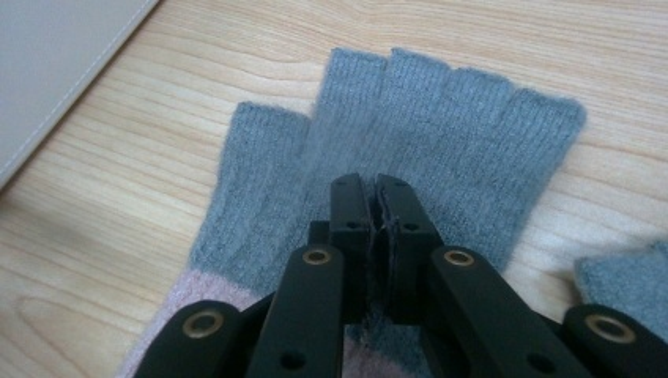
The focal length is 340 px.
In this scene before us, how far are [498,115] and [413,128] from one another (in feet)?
0.082

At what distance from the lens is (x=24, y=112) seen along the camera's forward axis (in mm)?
134

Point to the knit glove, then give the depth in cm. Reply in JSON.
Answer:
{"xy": [410, 134], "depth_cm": 10.5}

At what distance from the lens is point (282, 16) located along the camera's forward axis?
0.165 meters

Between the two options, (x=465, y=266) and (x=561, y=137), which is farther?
(x=561, y=137)

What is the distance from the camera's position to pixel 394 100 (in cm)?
11.2

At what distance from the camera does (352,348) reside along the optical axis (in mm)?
83

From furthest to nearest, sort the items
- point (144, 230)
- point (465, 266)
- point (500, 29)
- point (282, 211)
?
point (500, 29)
point (144, 230)
point (282, 211)
point (465, 266)

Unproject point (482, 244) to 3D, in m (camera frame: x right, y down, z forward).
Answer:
(0.041, 0.015, 0.093)

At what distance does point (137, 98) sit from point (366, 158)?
11.3 centimetres

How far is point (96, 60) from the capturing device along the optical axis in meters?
0.154

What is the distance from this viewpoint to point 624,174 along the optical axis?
11.7 cm

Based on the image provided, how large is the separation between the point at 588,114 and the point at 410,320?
11.1cm

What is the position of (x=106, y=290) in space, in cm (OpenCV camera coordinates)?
(-7.9, 3.6, 11.8)

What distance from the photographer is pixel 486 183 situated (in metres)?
0.097

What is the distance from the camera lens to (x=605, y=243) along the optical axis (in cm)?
10.8

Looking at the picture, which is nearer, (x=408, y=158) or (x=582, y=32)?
(x=408, y=158)

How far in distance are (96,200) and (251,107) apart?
70mm
